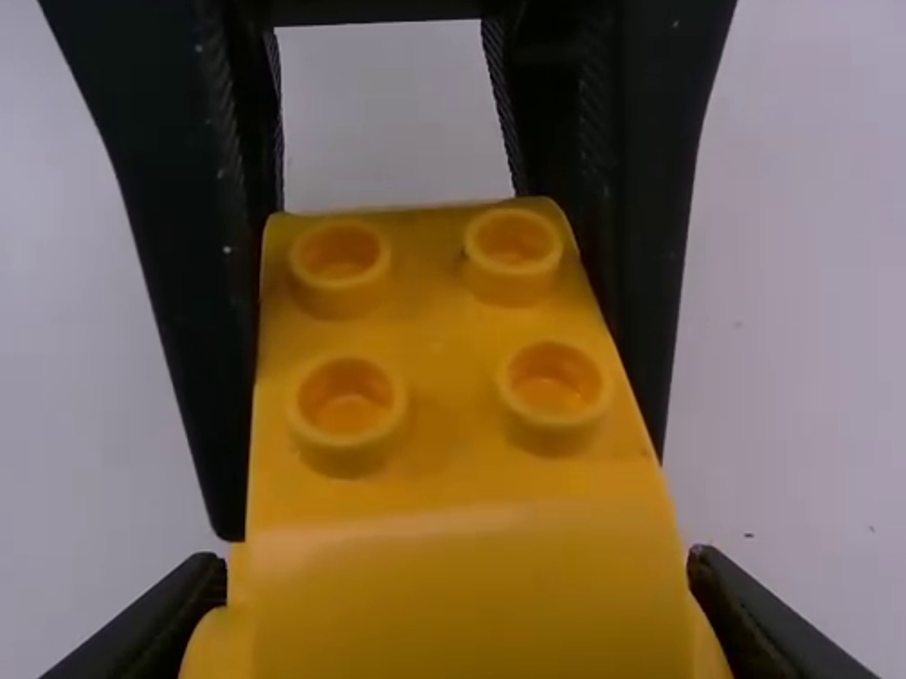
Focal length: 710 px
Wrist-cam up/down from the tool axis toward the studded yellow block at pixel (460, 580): up
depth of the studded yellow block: 0.06 m
